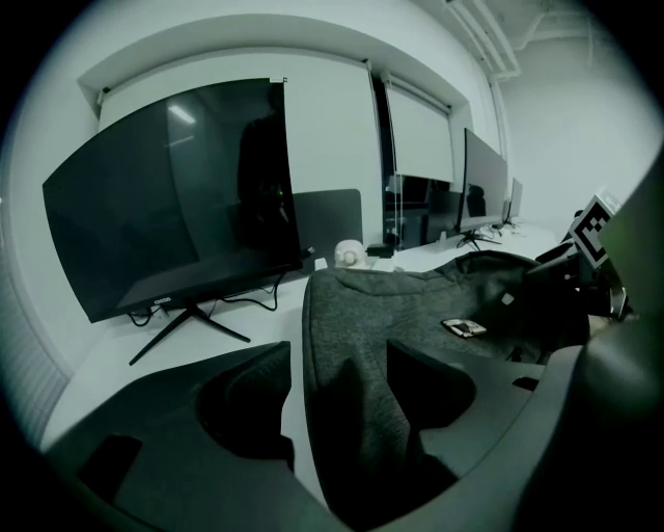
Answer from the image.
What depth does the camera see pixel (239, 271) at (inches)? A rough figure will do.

11 inches

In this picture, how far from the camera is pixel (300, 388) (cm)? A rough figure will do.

19 centimetres

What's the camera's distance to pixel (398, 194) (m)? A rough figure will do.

0.81 metres

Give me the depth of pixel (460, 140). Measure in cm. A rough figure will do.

81 centimetres

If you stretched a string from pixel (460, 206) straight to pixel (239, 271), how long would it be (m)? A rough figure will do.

0.68 metres

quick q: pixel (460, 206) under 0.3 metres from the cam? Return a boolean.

false

